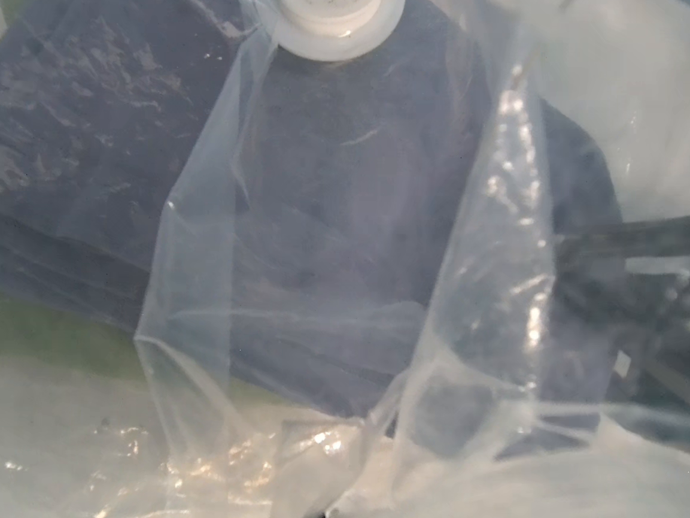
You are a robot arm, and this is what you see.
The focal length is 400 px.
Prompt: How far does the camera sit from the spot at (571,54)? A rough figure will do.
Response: 29 centimetres

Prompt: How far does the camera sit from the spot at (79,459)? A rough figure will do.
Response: 14 centimetres

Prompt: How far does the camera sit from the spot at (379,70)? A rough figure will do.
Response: 18 centimetres

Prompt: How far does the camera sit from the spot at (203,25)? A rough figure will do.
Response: 17 centimetres

